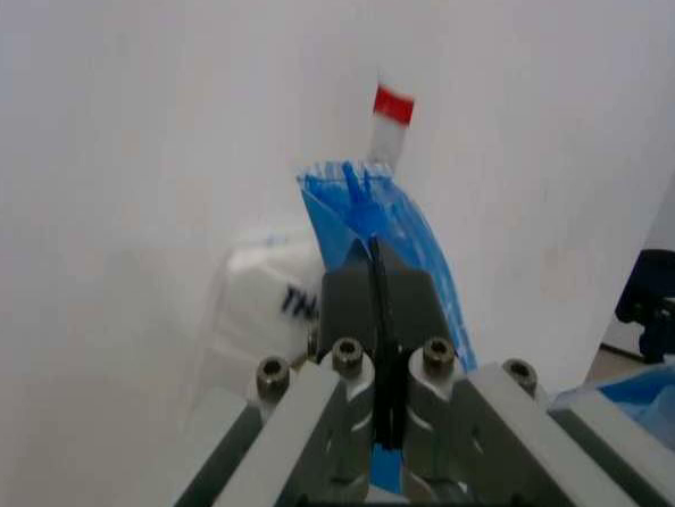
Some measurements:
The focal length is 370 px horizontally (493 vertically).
**Question:** Find the distance between point x=148, y=434 and point x=55, y=132. Give it in cm.
**Answer:** 27.2

**Question:** Less than 80 centimeters from the camera: is that where point x=55, y=132 is?
**Answer:** Yep.

**Question:** Please report the distance between the lens and point x=624, y=212. Give it in cm.
**Answer:** 59.5

**Question:** Does point x=148, y=434 or point x=568, y=235 sit farther from the camera?
**Answer:** point x=568, y=235

**Question:** Is point x=177, y=368 less than 90 centimeters away from where the picture was taken?
**Answer:** Yep.

**Question:** What's the camera depth reading for point x=15, y=251, in cm?
**Answer:** 36.1

**Question:** What is the depth value of point x=332, y=118, in cm?
**Answer:** 42.4

